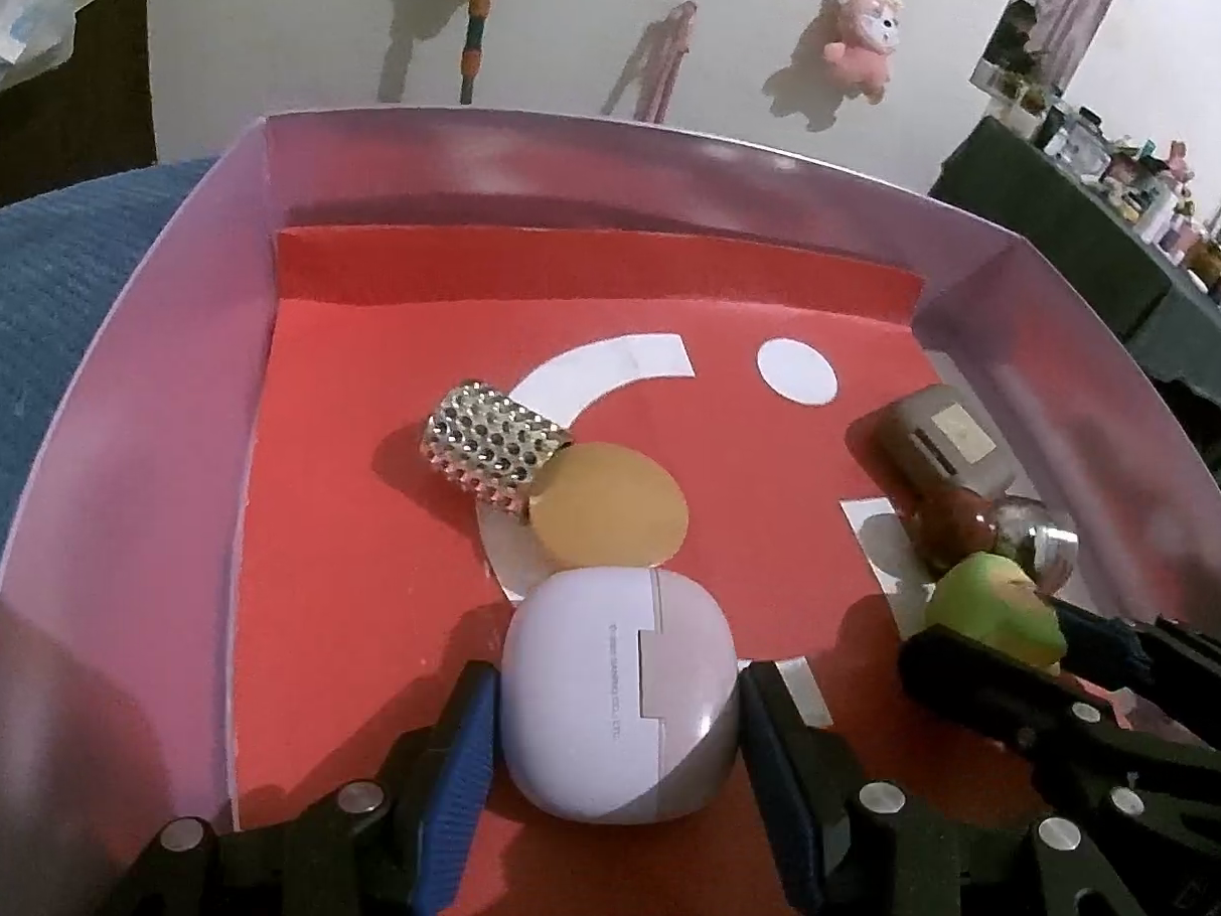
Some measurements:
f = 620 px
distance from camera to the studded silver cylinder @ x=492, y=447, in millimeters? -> 139 mm
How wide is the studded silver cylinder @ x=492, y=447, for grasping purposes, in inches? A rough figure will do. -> 1 in
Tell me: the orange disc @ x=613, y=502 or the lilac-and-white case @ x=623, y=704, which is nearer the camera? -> The lilac-and-white case
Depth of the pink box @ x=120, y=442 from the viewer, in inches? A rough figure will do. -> 3 in
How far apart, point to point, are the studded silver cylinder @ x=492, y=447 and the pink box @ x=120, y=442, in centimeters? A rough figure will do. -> 8 cm
